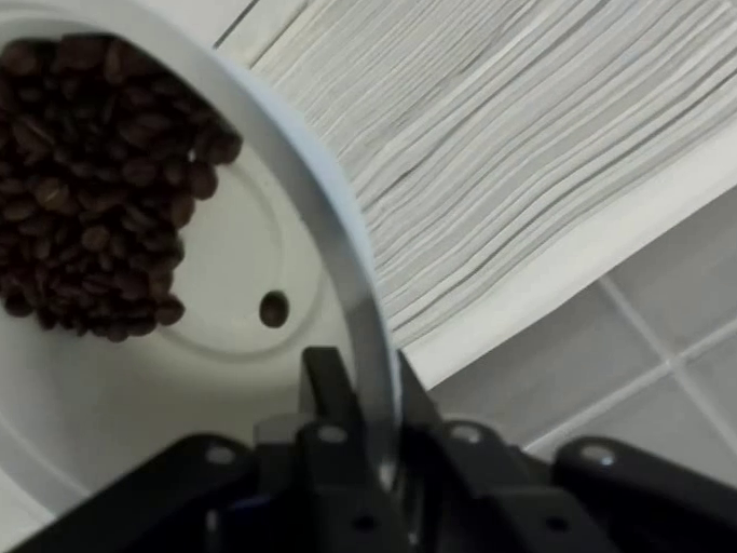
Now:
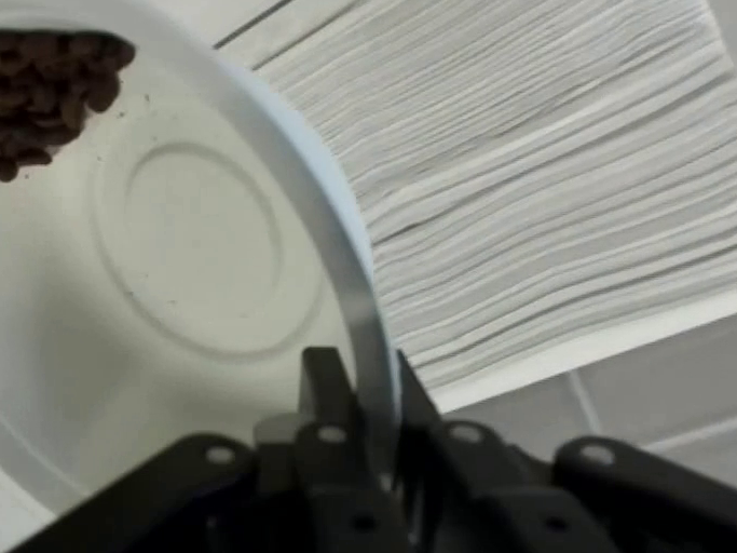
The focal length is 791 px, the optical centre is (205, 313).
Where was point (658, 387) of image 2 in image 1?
[698, 282]
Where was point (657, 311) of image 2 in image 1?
[641, 182]
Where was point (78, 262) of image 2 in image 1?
hidden
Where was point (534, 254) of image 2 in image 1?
[517, 165]
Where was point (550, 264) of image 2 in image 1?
[534, 169]
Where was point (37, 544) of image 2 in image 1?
on the gripper
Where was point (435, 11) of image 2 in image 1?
out of view
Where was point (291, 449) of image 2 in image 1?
on the gripper
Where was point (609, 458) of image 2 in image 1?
on the gripper
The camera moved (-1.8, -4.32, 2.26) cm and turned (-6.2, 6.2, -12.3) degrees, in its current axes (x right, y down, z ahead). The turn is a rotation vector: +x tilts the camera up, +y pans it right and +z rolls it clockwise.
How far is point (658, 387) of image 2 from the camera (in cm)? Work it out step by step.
Same point in image 1: (698, 282)
Lens distortion: small
Without the rotation = (698, 282) rotated by (6.2, -6.2, 12.3) degrees = (592, 292)
Shift in y = 292 − 387 = -95 px
Pixels from centre = 292 − 313 = -21 px
Depth = (focal length × move down − pixels from centre × move ahead) ÷ shift = (791 × (-4.32) − (-21) × 2.26) ÷ (-95) = (-3417.12 − (-47.46)) ÷ (-95) = -3369.66 ÷ (-95) = 35.5 cm
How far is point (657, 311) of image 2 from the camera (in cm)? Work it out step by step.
Same point in image 1: (641, 182)
Lens distortion: small
Without the rotation = (641, 182) rotated by (6.2, -6.2, 12.3) degrees = (568, 187)
Shift in y = 187 − 311 = -124 px
Pixels from centre = 187 − 313 = -126 px
Depth = (focal length × move down − pixels from centre × move ahead) ÷ shift = (791 × (-4.32) − (-126) × 2.26) ÷ (-124) = (-3417.12 − (-284.76)) ÷ (-124) = -3132.36 ÷ (-124) = 25.3 cm
